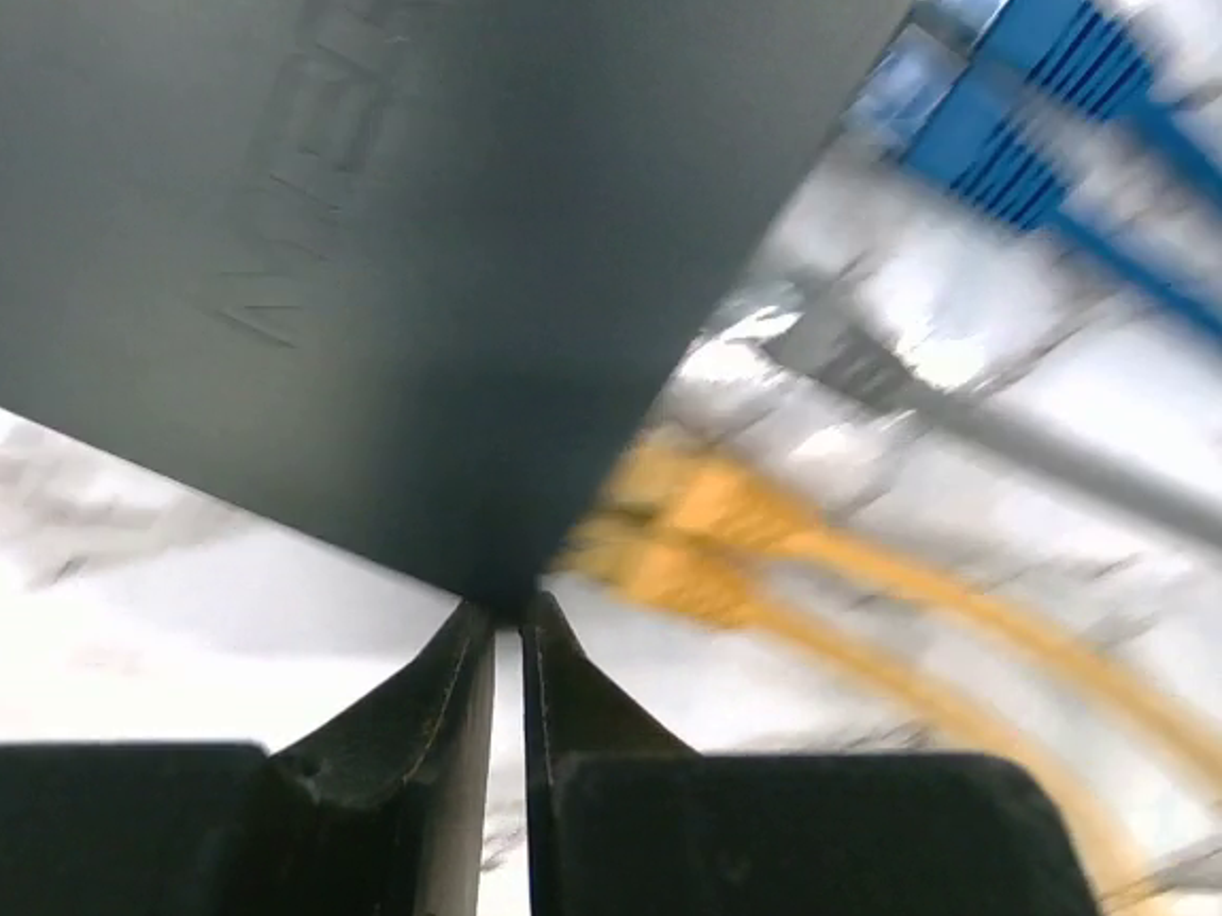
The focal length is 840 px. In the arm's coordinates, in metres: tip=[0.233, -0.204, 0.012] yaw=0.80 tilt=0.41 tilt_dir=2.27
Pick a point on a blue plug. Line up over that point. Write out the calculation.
Blue plug: pixel (1048, 35)
Spot straight below the gripper: (511, 604)
Offset right in the picture ~ 0.068 m
Offset up in the picture ~ 0.090 m
Picture right, in the arm's axes = (cos(yaw), sin(yaw)) = (cos(0.80), sin(0.80)) = (0.697, 0.717)
Picture up, in the arm's axes = (-sin(yaw), cos(yaw)) = (-0.717, 0.697)
Move = offset right * picture right + offset up * picture up = 0.068 * (0.697, 0.717) + 0.090 * (-0.717, 0.697) = (-0.017, 0.111) m
Goal = tip + move = (0.233, -0.204) + (-0.017, 0.111) = (0.216, -0.093) m
Length of the move = sqrt((-0.017)**2 + 0.111**2) = 0.112 m
Lined up already (within 0.02 m)? 0.112 >= 0.02, so no
